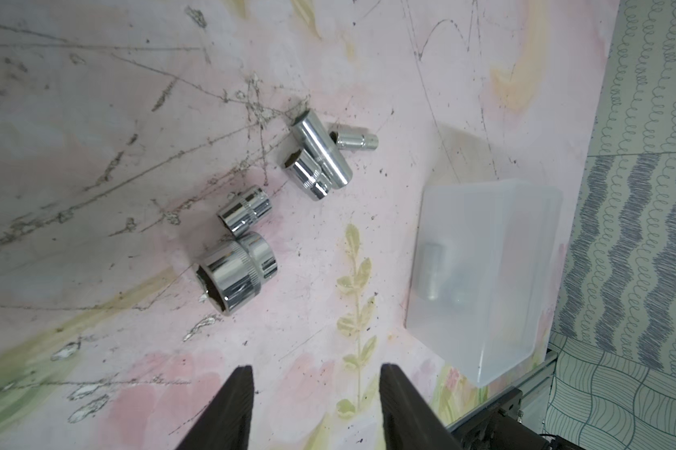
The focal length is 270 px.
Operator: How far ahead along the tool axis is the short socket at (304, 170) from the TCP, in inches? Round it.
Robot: Along the gripper's pointing direction, the short socket at (304, 170) lies ahead of the fingertips by 4 inches.
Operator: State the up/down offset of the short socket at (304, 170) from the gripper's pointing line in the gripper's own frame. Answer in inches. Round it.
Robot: The vertical component of the short socket at (304, 170)'s offset from the gripper axis, in the wrist image, is 2 inches up.
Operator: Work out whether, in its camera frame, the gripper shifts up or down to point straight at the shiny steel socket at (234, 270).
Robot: In the camera picture, the jaws need to travel toward the shiny steel socket at (234, 270) by going up.
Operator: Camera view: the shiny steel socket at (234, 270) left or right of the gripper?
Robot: The lateral correction needed for the shiny steel socket at (234, 270) is to the left.
